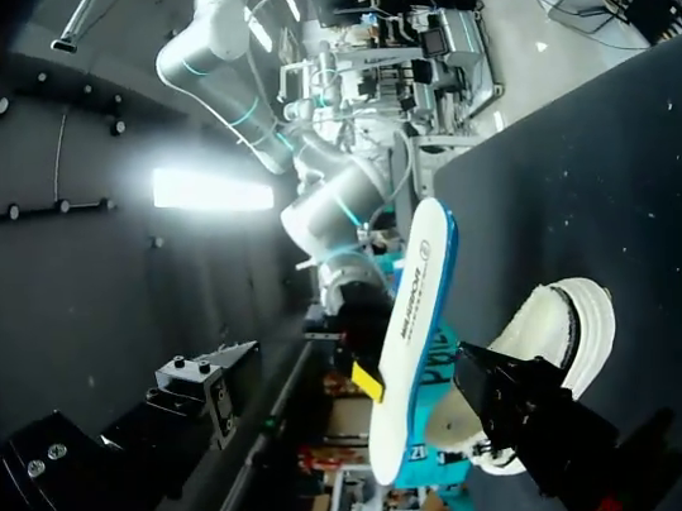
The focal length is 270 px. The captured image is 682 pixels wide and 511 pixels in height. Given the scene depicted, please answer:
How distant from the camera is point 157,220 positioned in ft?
7.278

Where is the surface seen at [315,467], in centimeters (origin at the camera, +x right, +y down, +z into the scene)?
(-35.5, 259.1, 251.3)

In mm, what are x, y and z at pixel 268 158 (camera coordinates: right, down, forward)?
(-194, -256, 663)

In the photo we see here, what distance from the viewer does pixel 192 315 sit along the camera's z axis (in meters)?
2.775

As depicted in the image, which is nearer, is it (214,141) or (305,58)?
(214,141)

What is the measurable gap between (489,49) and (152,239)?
3255 millimetres

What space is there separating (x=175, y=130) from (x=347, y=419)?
4502 mm

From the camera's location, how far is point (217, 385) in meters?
0.069

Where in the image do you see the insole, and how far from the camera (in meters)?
[411, 325], 0.160 meters

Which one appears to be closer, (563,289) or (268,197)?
(563,289)

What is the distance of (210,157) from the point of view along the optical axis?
2.919 metres

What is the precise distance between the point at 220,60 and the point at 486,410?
554 mm

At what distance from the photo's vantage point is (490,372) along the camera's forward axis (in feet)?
0.233

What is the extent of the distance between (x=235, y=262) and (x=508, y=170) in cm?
386.8

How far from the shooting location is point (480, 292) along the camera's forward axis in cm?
40.1

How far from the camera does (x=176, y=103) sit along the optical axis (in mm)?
2096

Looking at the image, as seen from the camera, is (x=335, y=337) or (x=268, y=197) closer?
(x=335, y=337)

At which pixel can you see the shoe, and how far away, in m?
[561,325], 0.129 m

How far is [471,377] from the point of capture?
8.4cm
